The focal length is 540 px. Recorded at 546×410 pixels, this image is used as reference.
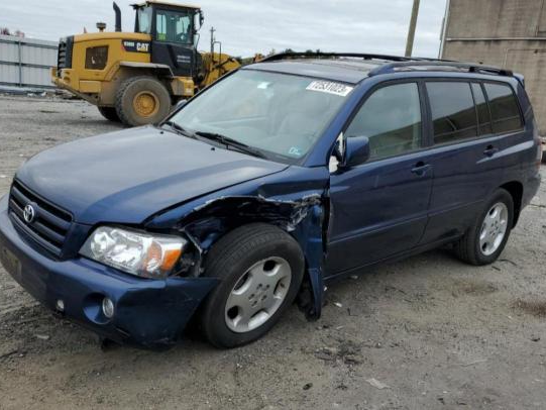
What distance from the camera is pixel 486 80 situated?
186 inches

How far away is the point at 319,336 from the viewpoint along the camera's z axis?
3467mm

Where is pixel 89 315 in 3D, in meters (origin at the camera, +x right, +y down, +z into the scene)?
(-0.89, 0.53, 2.58)

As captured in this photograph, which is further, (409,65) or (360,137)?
(409,65)

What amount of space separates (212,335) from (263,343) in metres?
0.46

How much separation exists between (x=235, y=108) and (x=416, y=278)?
6.94ft

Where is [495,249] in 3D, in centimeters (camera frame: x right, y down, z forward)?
(209, 42, 508)

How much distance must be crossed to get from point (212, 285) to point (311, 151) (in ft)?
3.52

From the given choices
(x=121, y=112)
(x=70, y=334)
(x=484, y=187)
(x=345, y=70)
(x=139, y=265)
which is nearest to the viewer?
(x=139, y=265)

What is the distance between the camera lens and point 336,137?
339 cm

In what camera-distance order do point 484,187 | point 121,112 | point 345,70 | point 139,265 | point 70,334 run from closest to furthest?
point 139,265
point 70,334
point 345,70
point 484,187
point 121,112

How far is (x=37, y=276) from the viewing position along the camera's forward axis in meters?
2.71

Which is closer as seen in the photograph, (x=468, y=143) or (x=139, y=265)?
(x=139, y=265)

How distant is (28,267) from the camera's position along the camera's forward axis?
9.12 feet

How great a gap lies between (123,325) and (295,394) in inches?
38.7

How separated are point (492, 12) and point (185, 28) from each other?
9.60 metres

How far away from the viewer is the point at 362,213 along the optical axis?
3.56 m

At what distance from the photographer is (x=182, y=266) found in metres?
2.70

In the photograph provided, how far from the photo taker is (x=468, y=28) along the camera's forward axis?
17.1 meters

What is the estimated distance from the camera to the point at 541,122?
52.6 ft

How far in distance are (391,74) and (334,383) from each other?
2.15 meters

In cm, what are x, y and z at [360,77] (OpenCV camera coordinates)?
(60, -87, 368)

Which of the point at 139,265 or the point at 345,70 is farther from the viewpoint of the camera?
the point at 345,70
